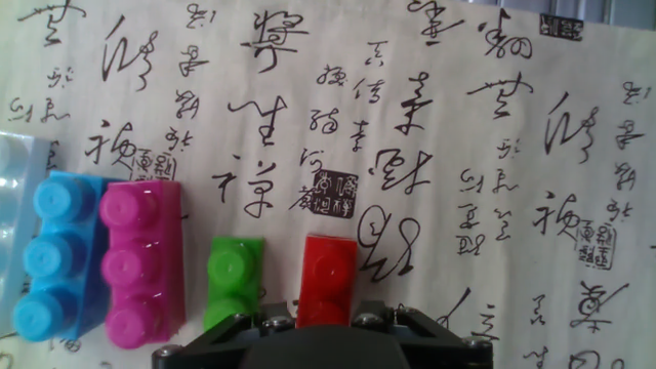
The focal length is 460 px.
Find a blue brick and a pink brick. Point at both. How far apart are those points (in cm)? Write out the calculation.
Blue brick: pixel (59, 311), depth ≈ 25.2 cm
Pink brick: pixel (139, 204), depth ≈ 25.2 cm
Offset in the image plane ≈ 7.2 cm
Depth offset = 25.2 - 25.2 = 0.0 cm
Total distance = √(offset in the image plane² + depth offset²) = √(7.2² + 0.0²) = 7.2 cm
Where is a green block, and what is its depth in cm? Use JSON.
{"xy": [236, 255], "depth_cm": 27.2}
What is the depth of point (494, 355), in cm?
31.2
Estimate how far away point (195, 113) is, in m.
0.312
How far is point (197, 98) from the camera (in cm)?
31.2
